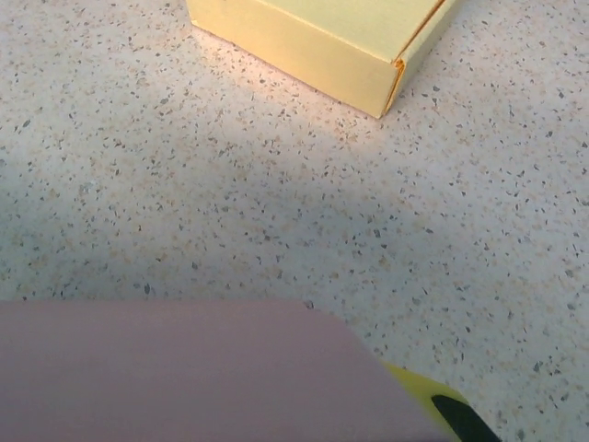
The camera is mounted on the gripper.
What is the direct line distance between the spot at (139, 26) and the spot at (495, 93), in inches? Approx. 9.5 inches
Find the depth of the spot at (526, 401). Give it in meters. Approx. 0.165 meters
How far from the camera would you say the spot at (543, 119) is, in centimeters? Approx. 21.7 centimeters
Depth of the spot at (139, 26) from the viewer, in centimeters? Approx. 24.7 centimeters
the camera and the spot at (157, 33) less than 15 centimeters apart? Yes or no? No
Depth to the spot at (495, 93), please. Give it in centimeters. Approx. 22.4 centimeters
